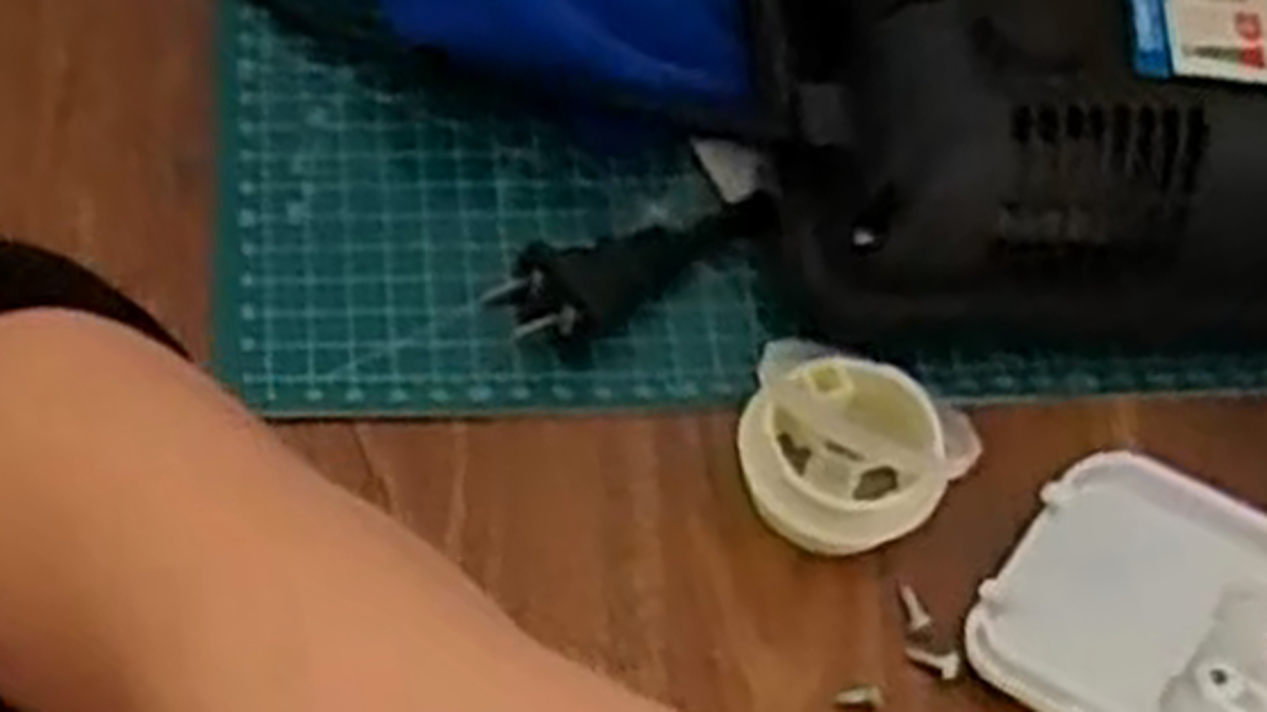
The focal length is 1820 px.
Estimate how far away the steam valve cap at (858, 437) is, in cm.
42.1
